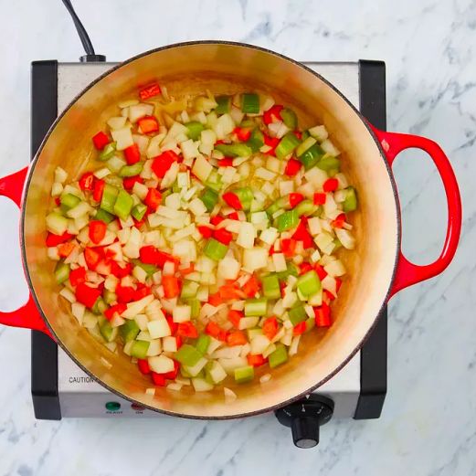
- the spot at (260, 137)–the pot rim @ (390, 279) distance (m): 0.162
- the pot handle @ (453, 206)–the mirepoix @ (202, 235) distance (m): 0.193
- the burner control knob @ (306, 418)–the spot at (285, 207) distance (m): 0.162
- the spot at (330, 355)–the spot at (198, 359) distance (m): 0.100
- the pot rim @ (390, 279) distance from viewpoint (m): 0.819
- the pot handle @ (453, 206) depth (from camera) (m): 0.823
